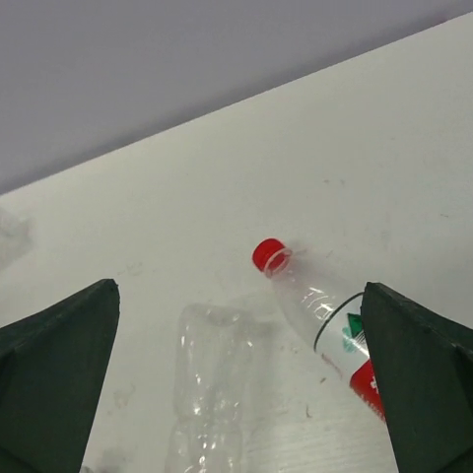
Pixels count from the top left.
How far left/right must the TCP travel to sit in line with the printed label @ x=342, y=344? Give it in cm. Reply in plain English. My estimate is 7.0 cm right.
From the tips of the fingers, how far forward along the approach axis is the red-labelled bottle? Give it in cm. Reply in plain English. Roughly 10.3 cm ahead of the tips.
State whether the red-labelled bottle appears left or right of the gripper. Reply in plain English. Right, judging by the image.
Would the hand remain short of the printed label @ x=342, y=344 following a 11 cm forward move along its axis? No
